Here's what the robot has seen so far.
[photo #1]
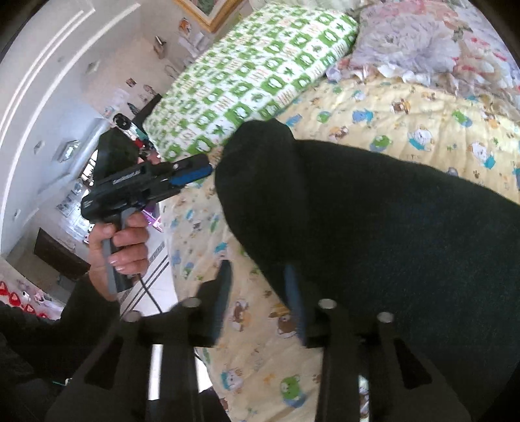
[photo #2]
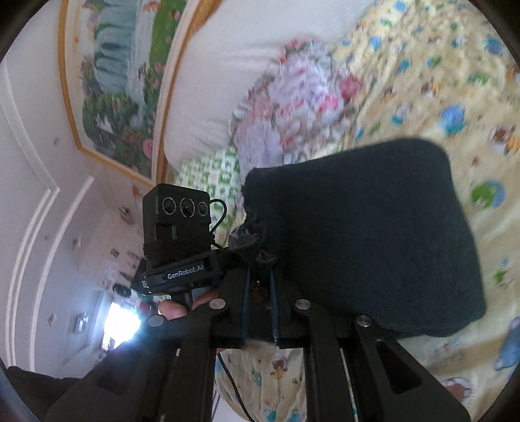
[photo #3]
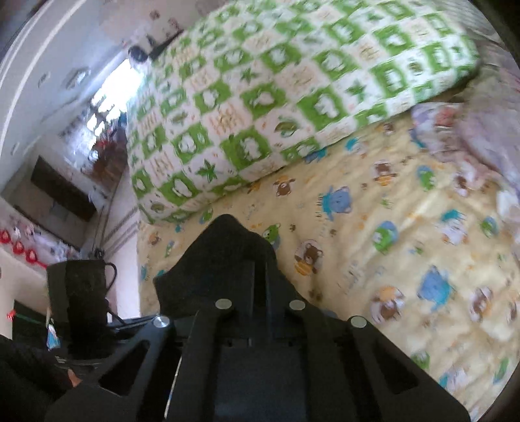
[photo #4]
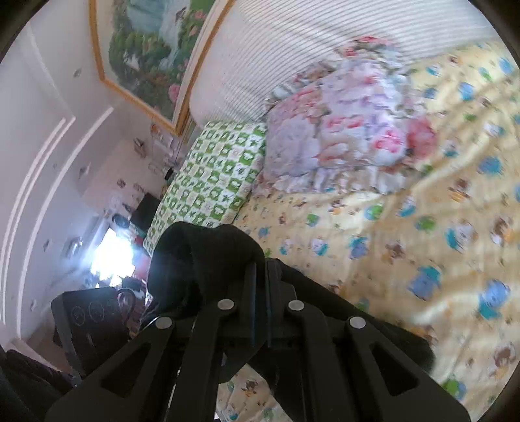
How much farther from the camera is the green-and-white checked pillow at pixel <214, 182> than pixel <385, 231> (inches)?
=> 15.6 in
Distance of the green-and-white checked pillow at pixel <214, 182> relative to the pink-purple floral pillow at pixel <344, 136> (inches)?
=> 16.6 in
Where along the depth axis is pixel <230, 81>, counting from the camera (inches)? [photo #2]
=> 18.9 in
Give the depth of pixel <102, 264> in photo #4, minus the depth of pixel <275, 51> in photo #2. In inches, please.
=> 109.4 in
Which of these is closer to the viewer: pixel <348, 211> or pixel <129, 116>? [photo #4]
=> pixel <348, 211>
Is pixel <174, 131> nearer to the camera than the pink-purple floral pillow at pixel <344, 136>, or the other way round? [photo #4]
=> the pink-purple floral pillow at pixel <344, 136>
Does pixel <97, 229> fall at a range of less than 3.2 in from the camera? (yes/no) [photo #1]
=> no
